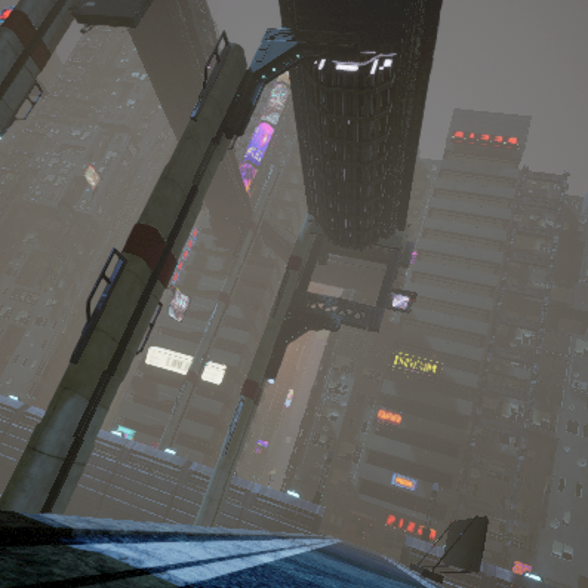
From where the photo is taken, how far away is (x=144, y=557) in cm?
270

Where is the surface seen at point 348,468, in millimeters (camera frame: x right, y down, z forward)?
(5752, 18657, 48956)

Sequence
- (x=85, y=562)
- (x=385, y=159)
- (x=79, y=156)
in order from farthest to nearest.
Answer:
1. (x=79, y=156)
2. (x=385, y=159)
3. (x=85, y=562)

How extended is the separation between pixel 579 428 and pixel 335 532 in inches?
1057

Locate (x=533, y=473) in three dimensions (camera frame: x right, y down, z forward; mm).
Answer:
(25792, 19533, 50976)

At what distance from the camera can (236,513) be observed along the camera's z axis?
36.4 meters

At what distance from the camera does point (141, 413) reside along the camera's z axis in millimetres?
53306

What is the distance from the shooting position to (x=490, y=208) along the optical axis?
5847 cm

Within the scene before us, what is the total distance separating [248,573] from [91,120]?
90614 millimetres

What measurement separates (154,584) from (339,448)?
5059cm

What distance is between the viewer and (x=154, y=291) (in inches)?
603

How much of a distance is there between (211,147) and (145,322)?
6.71 meters

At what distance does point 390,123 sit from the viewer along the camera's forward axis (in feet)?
71.0

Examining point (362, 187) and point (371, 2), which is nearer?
point (371, 2)

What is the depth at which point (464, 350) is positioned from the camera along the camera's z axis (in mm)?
50624

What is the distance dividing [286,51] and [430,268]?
4090 centimetres

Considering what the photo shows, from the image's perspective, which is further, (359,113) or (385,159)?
(385,159)

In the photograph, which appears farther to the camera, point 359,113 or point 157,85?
point 157,85

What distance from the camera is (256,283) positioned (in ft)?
201

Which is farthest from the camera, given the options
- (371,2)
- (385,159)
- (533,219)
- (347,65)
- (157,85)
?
(533,219)

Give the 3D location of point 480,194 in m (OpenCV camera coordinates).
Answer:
(22.13, -11.48, 59.65)

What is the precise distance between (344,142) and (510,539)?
132 ft

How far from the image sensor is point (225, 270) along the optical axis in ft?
201
